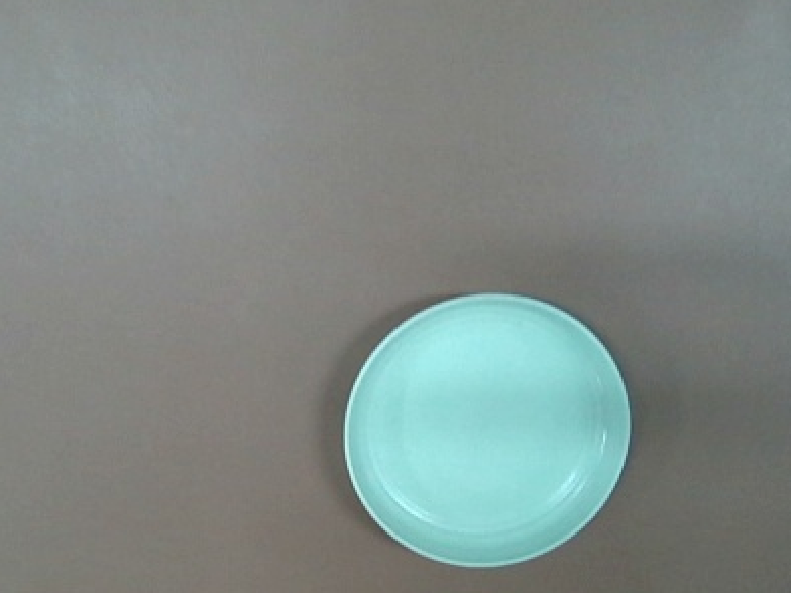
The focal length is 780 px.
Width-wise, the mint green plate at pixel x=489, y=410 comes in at twenty centimetres.
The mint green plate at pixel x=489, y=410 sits fifty-seven centimetres from the camera.
